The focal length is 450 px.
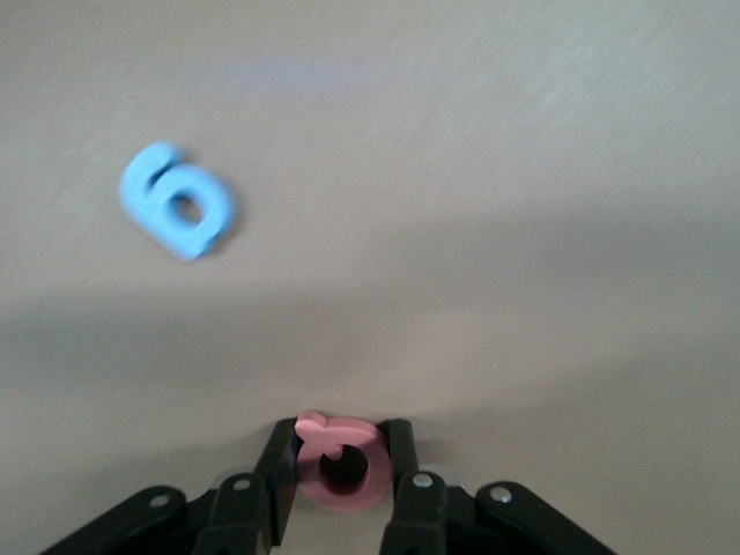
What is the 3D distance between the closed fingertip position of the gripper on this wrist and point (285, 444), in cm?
3.0

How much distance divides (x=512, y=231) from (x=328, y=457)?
0.317 ft

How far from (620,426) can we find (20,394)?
0.210 meters

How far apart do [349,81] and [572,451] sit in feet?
0.488

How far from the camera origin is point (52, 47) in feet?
0.447

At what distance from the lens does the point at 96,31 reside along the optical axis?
5.35 inches

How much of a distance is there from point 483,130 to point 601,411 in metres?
0.106

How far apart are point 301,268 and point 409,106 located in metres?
0.063

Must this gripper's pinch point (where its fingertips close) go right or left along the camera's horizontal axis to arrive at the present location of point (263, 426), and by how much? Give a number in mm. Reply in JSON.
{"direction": "left", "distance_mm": 27}

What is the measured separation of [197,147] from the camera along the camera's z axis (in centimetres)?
14.2

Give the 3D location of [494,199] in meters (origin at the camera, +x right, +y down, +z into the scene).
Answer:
(0.040, -0.026, 0.146)

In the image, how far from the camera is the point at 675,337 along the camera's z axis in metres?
0.155

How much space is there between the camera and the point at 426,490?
0.111m

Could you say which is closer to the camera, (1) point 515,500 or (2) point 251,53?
(1) point 515,500

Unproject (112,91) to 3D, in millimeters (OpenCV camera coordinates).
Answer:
(-81, -59, 139)

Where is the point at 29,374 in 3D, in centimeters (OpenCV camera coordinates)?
(-11.7, 3.2, 15.1)

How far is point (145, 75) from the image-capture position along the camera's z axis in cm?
13.8

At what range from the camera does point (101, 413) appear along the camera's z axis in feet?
0.503

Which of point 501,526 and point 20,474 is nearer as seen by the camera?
point 501,526

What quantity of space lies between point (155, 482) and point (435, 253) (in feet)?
0.418

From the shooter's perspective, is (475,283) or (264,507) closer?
(264,507)

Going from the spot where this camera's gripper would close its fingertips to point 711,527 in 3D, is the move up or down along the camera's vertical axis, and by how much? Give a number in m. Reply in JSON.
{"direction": "down", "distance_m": 0.033}

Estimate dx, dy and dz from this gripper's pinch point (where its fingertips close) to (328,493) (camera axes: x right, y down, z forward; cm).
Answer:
(-0.4, 1.1, -1.7)

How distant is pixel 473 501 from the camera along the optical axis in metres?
0.113

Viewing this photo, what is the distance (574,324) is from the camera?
15.3 centimetres
